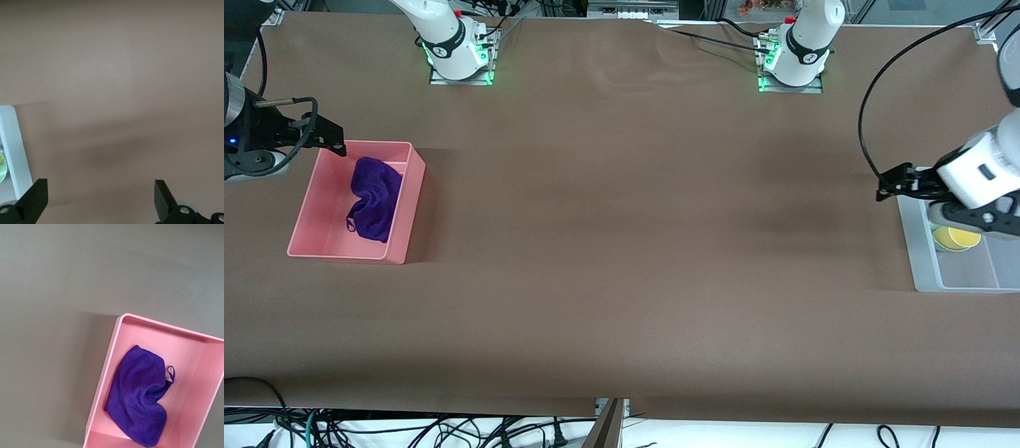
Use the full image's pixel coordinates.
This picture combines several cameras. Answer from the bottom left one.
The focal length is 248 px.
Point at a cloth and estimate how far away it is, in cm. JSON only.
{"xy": [138, 399], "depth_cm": 58.0}
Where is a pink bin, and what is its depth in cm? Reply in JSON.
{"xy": [99, 394], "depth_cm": 51.9}
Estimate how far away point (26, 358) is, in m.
0.589
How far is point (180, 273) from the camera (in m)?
0.547
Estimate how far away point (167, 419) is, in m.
0.637
